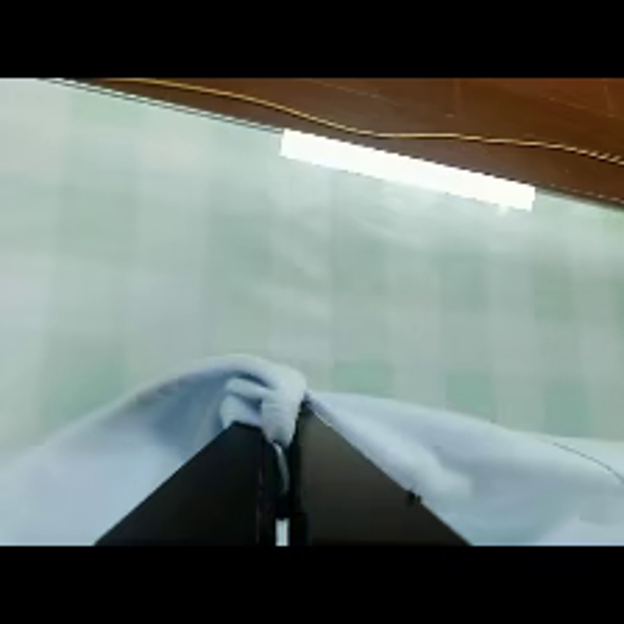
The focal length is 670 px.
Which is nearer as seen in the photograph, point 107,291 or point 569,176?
point 107,291

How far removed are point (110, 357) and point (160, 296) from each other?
0.139 feet

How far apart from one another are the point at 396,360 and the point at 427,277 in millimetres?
62

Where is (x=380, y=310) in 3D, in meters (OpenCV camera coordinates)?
(0.054, -0.007, 0.405)

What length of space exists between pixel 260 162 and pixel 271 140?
0.02 metres

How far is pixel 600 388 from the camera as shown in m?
0.46

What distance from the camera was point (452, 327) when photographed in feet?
1.39

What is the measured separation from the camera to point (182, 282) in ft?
1.18

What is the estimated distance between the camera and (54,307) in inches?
12.91

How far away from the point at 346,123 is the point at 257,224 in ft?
0.33

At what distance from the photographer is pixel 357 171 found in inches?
16.77

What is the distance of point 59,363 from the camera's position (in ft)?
1.06

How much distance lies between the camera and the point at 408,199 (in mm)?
436

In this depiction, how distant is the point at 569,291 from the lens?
47.3 cm

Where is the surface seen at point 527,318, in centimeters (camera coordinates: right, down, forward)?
(15.9, -0.3, 45.0)

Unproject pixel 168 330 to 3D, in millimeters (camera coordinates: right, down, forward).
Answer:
(-64, 4, 348)

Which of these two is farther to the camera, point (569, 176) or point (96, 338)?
point (569, 176)

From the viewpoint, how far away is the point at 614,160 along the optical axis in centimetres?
52.7

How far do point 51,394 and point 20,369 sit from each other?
18 mm

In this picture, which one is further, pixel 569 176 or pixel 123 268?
pixel 569 176

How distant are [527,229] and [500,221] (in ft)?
0.08
